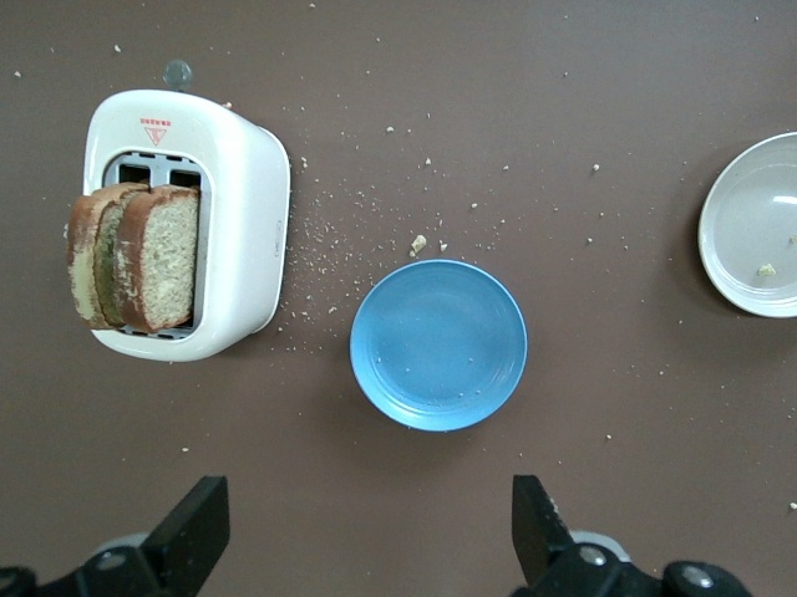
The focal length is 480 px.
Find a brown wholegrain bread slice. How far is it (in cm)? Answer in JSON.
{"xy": [95, 217], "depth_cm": 32.5}
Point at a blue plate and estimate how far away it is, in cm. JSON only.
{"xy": [438, 332], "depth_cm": 55.6}
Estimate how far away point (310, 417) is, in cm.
58.1
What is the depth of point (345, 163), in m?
0.534
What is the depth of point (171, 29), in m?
0.515
